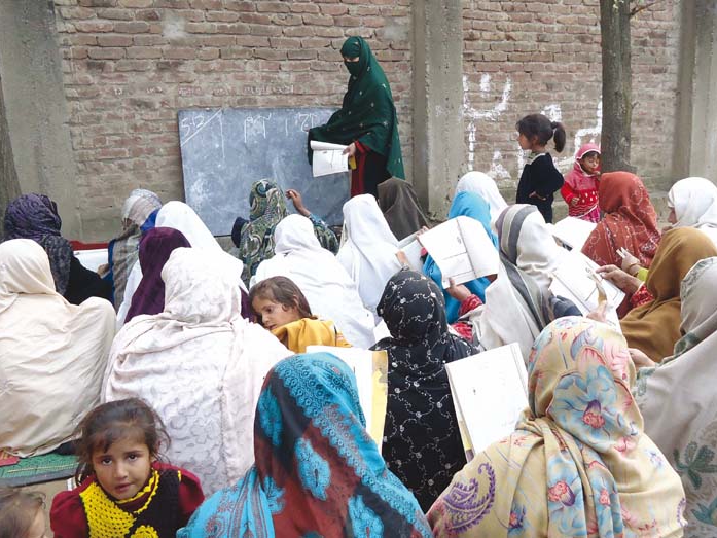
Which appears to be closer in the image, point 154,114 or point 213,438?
point 213,438

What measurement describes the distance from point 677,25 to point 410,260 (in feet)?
24.7

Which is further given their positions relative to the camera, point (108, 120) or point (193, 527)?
point (108, 120)

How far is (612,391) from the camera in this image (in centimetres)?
181

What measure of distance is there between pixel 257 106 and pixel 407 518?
6.03 meters

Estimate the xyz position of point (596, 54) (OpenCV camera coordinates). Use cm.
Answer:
(304, -275, 931)

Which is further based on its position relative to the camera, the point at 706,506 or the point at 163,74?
the point at 163,74

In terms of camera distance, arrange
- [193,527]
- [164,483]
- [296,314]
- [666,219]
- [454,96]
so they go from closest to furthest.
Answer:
[193,527]
[164,483]
[296,314]
[454,96]
[666,219]

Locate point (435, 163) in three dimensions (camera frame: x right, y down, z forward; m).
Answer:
(0.86, -1.17, 8.11)

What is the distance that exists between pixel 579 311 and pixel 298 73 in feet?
16.2

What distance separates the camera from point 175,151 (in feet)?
23.0

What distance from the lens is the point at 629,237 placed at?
4428 millimetres

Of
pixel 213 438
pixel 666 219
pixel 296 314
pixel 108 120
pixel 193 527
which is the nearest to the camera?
pixel 193 527

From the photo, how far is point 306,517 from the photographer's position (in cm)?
166

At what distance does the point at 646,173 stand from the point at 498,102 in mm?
2843

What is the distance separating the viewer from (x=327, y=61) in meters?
7.49

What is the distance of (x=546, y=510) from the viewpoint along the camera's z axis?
173 centimetres

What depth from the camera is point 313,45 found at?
7.40 m

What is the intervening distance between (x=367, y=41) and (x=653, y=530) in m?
6.68

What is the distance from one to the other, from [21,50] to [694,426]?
19.6 ft

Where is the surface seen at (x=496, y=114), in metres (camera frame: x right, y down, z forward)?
(1.63, -1.83, 8.64)

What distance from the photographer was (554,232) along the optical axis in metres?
4.65

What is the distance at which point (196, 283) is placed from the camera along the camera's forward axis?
110 inches
